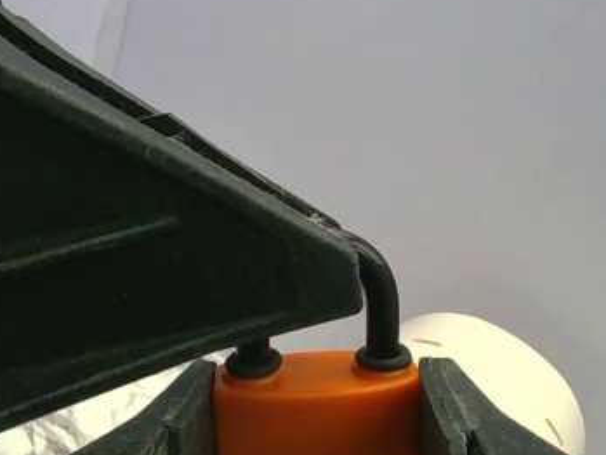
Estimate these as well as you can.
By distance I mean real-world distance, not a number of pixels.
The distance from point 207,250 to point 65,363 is 1.2 inches.
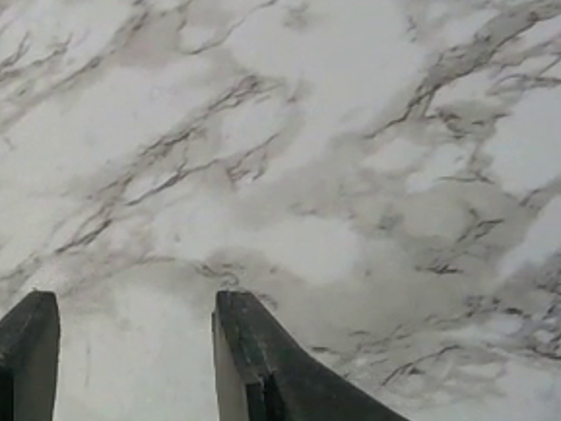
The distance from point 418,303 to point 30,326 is 7.9 inches.
